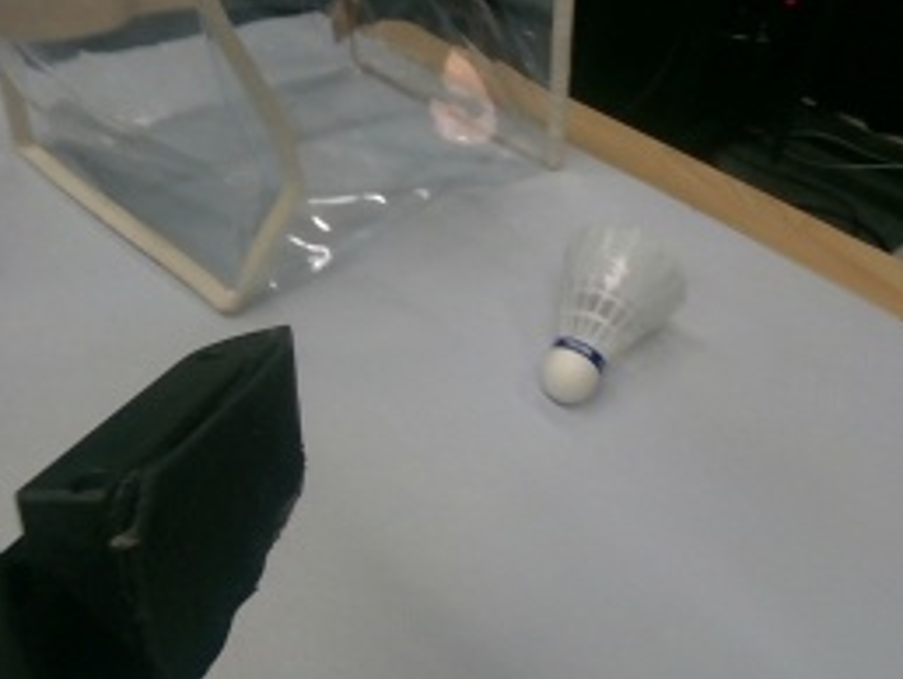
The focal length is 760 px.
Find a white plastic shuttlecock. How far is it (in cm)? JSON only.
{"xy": [621, 299], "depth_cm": 34.3}
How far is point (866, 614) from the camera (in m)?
0.276
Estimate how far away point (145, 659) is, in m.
0.062
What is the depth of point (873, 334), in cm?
40.7
